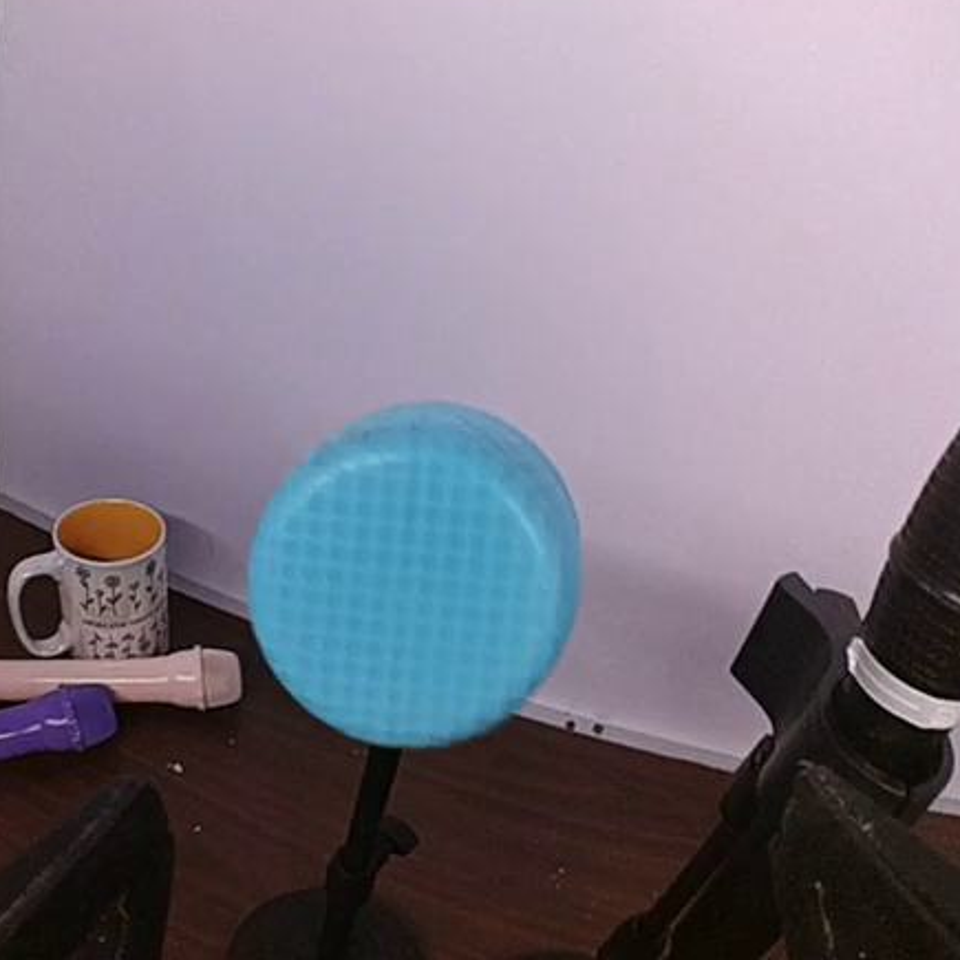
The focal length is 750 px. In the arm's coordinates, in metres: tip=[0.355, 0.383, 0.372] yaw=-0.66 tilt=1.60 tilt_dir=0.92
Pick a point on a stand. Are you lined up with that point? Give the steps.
Stand: pixel (285, 928)
Spot straight below the gripper: (473, 826)
Gap right in the image ≈ -0.050 m
Gap up in the image ≈ 0.160 m, after correcting for the viewing angle (in raw pixels, the point is below the landing spot)
Image right, in the arm's axes = (cos(yaw), sin(yaw)) = (cos(-0.66), sin(-0.66)) = (0.790, -0.613)
Image up, in the arm's axes = (-sin(yaw), cos(yaw)) = (0.613, 0.790)
Move = gap right · image right + gap up · image up = -0.050 · (0.790, -0.613) + 0.160 · (0.613, 0.790) = (0.059, 0.157) m
Goal = tip + move = (0.355, 0.383) + (0.059, 0.157) = (0.414, 0.540) m
Length of the move = √(0.059² + 0.157²) = 0.168 m
Lined up (within 0.02 m)? 0.168 ≥ 0.02, so no
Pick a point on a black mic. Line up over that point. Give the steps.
Black mic: pixel (864, 700)
Spot straight below the gripper: (473, 826)
Gap right in the image ≈ 0.104 m
Gap up in the image ≈ 0.059 m
Image right, in the arm's axes = (cos(yaw), sin(yaw)) = (cos(-0.66), sin(-0.66)) = (0.790, -0.613)
Image up, in the arm's axes = (-sin(yaw), cos(yaw)) = (0.613, 0.790)
Move = gap right · image right + gap up · image up = 0.104 · (0.790, -0.613) + 0.059 · (0.613, 0.790) = (0.118, -0.017) m
Goal = tip + move = (0.355, 0.383) + (0.118, -0.017) = (0.473, 0.366) m
Length of the move = √(0.118² + (-0.017)²) = 0.119 m
Lined up to begin with (within 0.02 m)? 0.119 ≥ 0.02, so no
